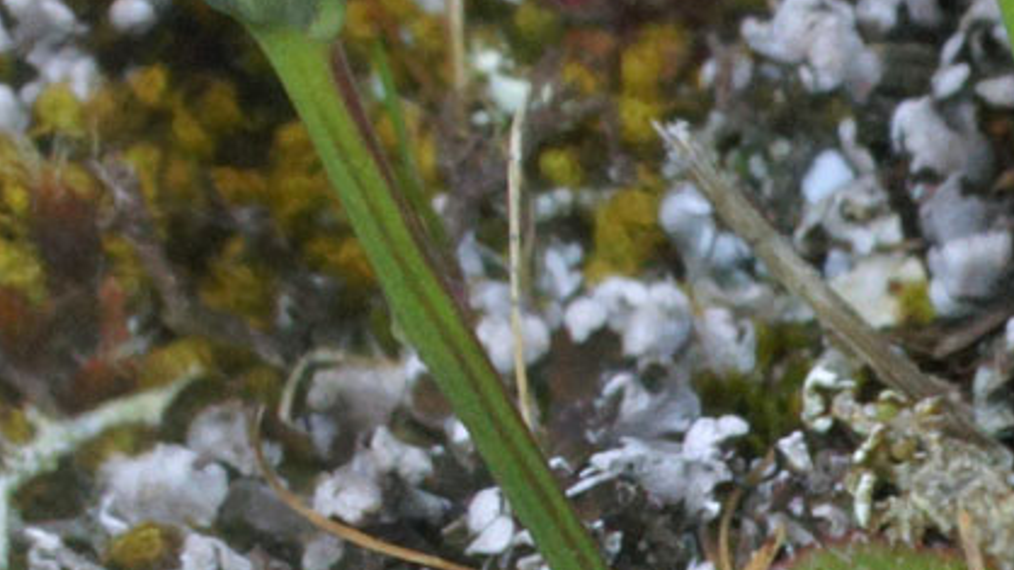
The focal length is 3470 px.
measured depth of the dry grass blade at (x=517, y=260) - 14.2 centimeters.
